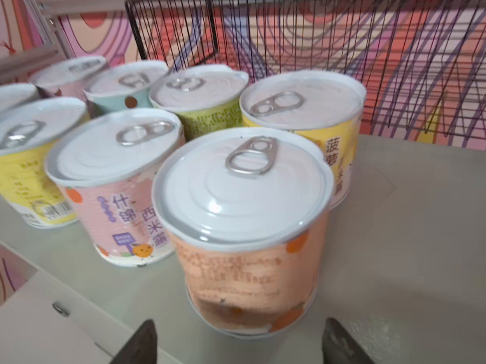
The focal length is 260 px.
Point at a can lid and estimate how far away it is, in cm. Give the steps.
Pixel: (243, 189)
Edges: (152, 191), (332, 187)
Span in the image = √((332 − 152)² + (191 − 187)²) = 180 px
True span ≈ 7.2 cm
Depth = focal length × true span ÷ span in the image = 260 × 7.2 ÷ 180 = 10.4 cm
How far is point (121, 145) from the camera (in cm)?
14.6
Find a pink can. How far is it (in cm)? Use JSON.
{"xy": [103, 163], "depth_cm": 13.5}
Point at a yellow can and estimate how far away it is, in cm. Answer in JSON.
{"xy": [10, 148], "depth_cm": 15.5}
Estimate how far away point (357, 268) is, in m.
0.140
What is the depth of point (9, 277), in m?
0.627
